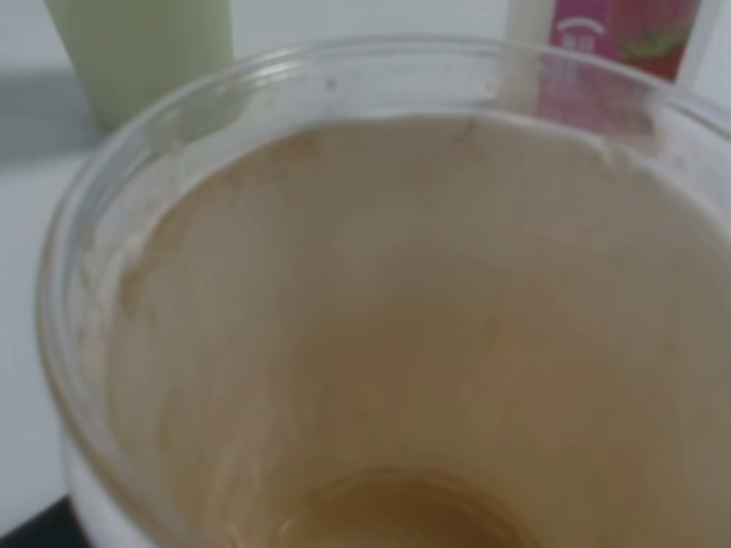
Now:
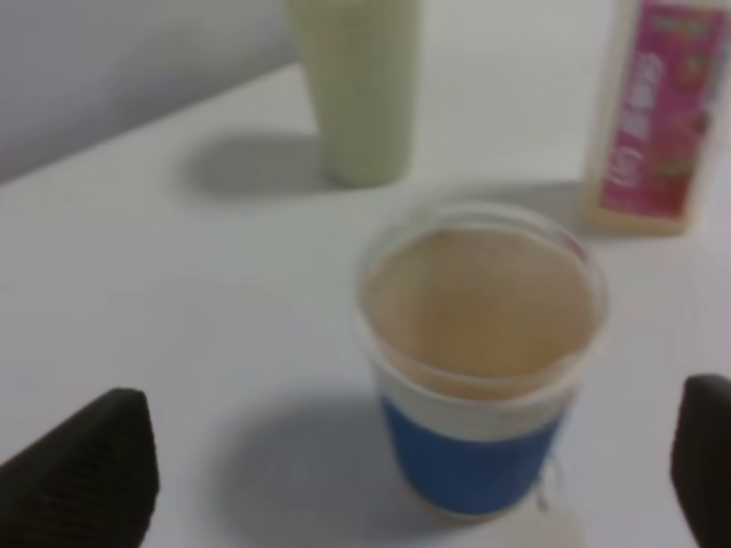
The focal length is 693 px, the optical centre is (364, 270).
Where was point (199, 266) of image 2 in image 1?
out of view
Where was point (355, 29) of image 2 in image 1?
out of view
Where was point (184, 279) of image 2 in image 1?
out of view
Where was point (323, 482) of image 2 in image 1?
out of view
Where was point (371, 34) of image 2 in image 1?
out of view
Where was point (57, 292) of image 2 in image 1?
out of view
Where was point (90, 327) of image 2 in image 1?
out of view
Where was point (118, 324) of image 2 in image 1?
out of view
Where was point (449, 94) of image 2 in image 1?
out of view
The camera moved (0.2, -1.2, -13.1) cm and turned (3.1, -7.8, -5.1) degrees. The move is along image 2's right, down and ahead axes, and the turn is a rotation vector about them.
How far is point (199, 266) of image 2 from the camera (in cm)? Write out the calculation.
In image 1: out of view, so can't triangulate
Depth ≈ 32.3 cm
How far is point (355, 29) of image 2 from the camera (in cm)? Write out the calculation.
In image 1: out of view, so can't triangulate
Depth ≈ 31.5 cm
